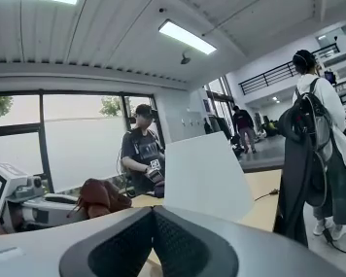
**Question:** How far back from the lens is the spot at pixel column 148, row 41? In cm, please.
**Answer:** Its depth is about 222.1 cm.

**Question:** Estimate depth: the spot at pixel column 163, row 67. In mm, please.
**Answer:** Depth: 3228 mm.

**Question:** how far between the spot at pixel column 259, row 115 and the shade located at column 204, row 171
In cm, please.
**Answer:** My estimate is 620.4 cm.

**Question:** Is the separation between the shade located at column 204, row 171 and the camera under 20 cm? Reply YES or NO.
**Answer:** NO.

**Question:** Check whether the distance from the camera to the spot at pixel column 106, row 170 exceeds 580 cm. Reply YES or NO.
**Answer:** NO.

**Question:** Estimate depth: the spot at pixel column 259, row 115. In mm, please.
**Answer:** Its depth is about 5424 mm.

